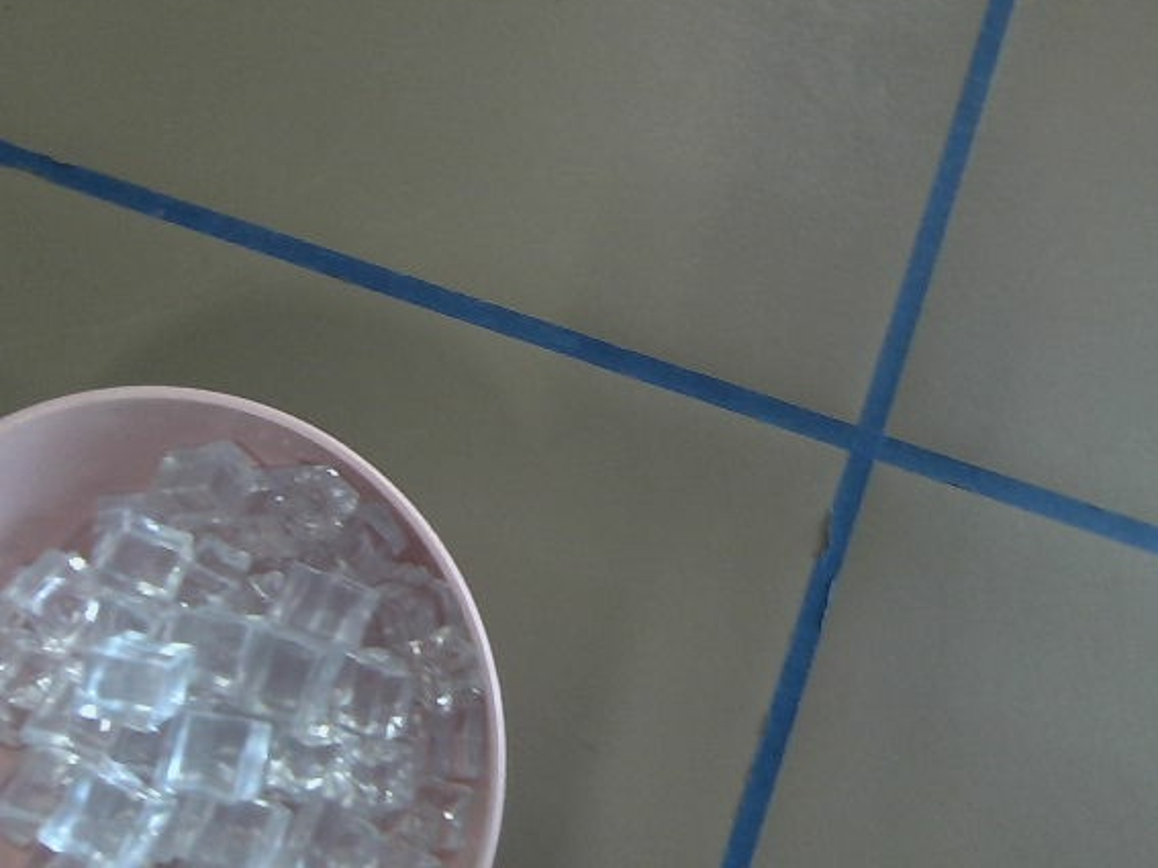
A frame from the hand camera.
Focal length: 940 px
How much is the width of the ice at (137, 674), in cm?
It measures about 3.2 cm.
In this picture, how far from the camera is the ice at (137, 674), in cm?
The camera is 29.2 cm from the ice at (137, 674).
